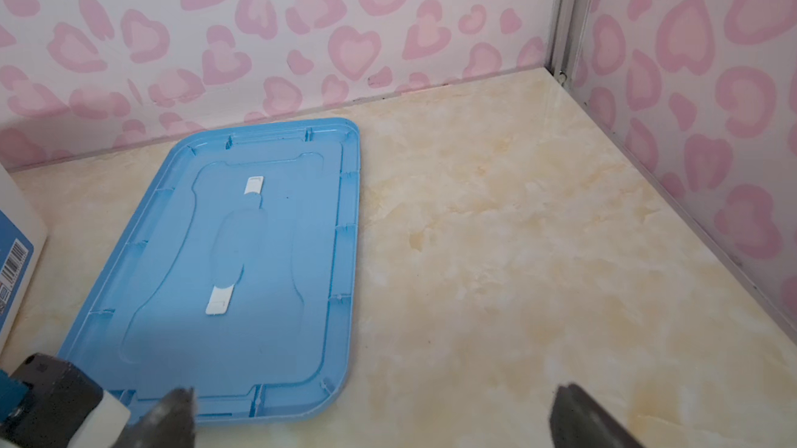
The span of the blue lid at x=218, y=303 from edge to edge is 24.8 cm.
